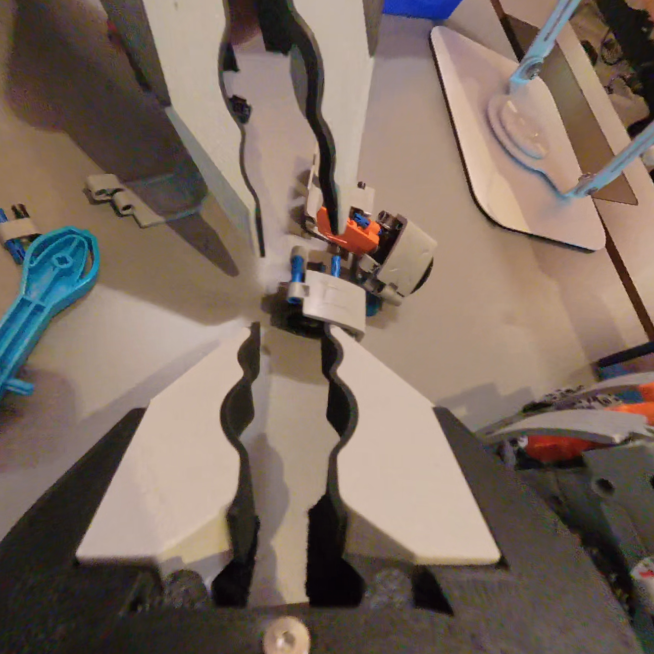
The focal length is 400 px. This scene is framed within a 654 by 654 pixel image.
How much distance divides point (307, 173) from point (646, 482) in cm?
22.6

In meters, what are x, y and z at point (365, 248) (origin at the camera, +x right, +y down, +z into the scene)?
(0.020, -0.042, 0.227)

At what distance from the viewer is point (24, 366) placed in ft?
0.47

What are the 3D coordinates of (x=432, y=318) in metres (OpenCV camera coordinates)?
(0.066, -0.004, 0.264)

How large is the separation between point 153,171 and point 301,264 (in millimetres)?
94

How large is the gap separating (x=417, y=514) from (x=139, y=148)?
22.0cm

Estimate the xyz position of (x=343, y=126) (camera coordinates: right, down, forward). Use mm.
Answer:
(5, -76, 164)

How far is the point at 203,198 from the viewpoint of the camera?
0.21m

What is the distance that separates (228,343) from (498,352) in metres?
0.22

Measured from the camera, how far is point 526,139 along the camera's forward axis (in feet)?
1.31

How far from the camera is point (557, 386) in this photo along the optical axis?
29.7 centimetres

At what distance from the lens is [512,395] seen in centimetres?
27.1

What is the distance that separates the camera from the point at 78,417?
145 millimetres

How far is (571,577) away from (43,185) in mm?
226

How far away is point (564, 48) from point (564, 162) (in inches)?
9.59

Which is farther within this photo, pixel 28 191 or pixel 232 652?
pixel 28 191

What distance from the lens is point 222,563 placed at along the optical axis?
0.228ft

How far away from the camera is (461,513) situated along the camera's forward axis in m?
0.07

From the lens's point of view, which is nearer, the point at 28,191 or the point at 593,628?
the point at 593,628

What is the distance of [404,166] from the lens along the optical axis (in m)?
0.32
